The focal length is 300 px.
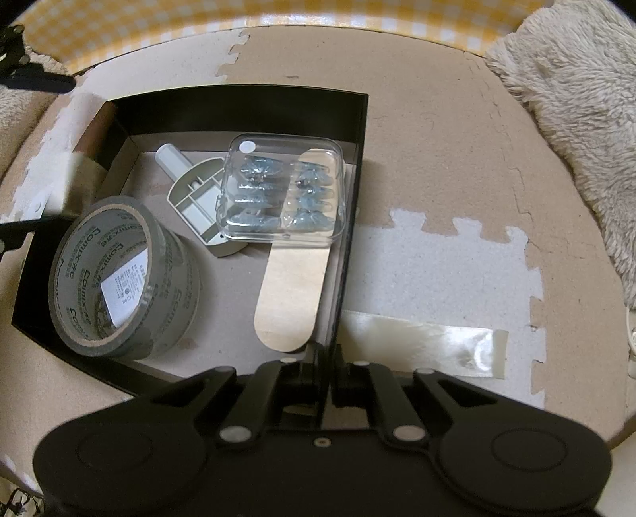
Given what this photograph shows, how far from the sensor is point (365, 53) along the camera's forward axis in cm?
26.3

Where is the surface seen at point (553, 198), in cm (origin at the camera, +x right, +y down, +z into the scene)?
(21.8, -7.3, 21.3)

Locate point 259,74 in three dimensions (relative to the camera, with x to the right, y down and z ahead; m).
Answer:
(-0.068, -0.208, 0.249)

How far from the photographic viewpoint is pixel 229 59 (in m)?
0.26

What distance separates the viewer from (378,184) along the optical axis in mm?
208

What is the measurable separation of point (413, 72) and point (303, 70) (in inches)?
4.69

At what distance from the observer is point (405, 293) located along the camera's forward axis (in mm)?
185

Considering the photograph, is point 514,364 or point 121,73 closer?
point 514,364

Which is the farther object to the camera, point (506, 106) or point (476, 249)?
point (506, 106)

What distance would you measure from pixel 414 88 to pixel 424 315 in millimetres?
225

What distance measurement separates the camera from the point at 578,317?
0.594 feet

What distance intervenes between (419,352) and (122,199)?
0.20 m

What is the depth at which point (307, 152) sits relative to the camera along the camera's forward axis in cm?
18.9

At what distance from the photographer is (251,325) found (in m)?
0.17

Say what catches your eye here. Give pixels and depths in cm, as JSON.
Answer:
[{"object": "tape roll", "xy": [123, 278], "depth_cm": 15.8}]

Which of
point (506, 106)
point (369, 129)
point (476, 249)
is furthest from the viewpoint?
point (506, 106)

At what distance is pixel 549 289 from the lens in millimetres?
187

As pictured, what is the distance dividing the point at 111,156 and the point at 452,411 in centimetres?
27.0
